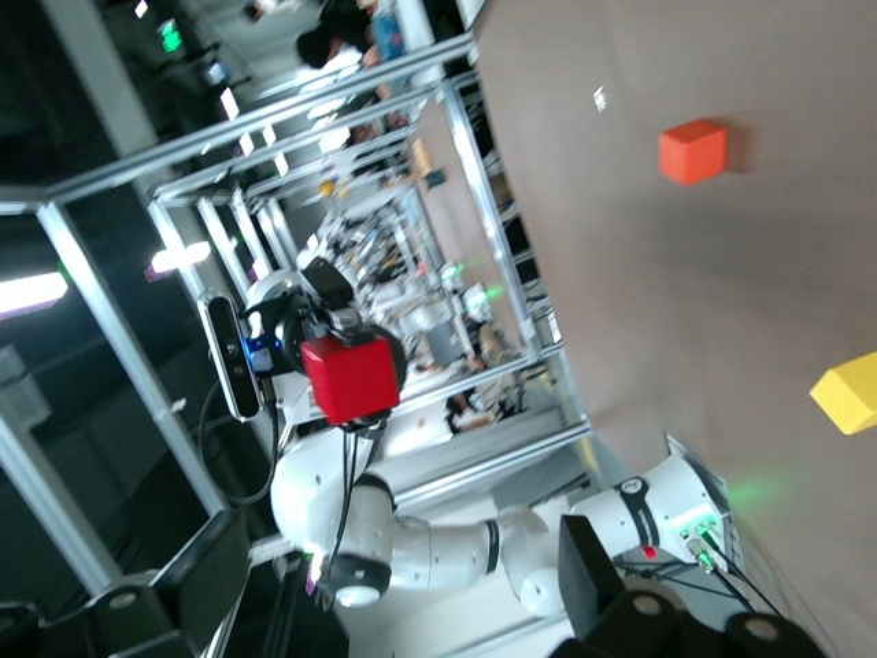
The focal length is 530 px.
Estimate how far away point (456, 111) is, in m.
2.048
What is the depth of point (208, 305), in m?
0.461
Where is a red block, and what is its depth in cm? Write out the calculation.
Pixel: (692, 150)
Edges: (693, 121), (693, 183)
Size in pixels = 183 - 121 = 62 px
Real size ~ 6.9 cm
Depth = focal length * real size / size in pixels = 530 * 6.9 / 62 = 59.0 cm
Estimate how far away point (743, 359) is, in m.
0.705
